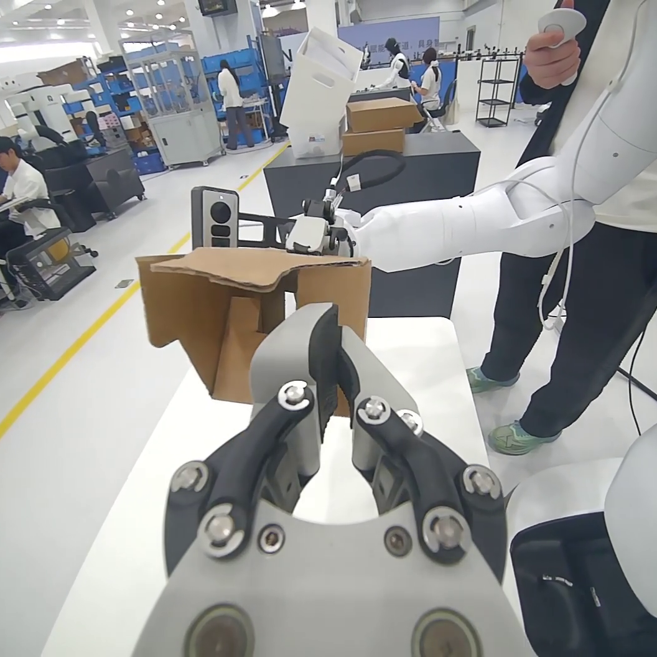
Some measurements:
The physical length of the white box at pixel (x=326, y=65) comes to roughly 32 centimetres.
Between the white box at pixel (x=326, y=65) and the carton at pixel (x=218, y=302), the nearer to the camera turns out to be the carton.
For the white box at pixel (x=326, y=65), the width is 21 centimetres.
